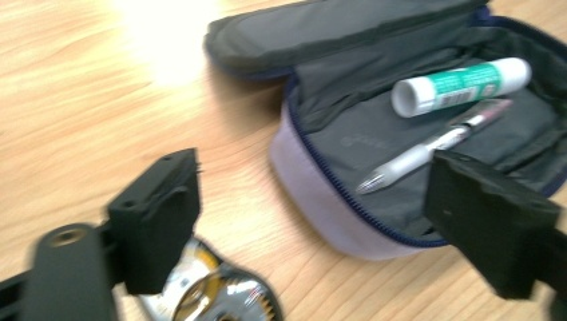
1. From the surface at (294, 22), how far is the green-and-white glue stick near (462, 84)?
That's roughly 5 inches.
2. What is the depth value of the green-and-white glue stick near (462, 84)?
I'd say 8 inches.
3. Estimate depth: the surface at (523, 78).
Maybe 8 inches.
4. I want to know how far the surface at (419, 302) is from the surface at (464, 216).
It's about 4 inches.
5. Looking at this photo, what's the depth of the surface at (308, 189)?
Depth: 6 inches.
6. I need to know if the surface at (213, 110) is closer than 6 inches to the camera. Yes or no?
no
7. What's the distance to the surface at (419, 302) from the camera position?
Close to 6 inches.
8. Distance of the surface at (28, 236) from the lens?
Looks like 6 inches.
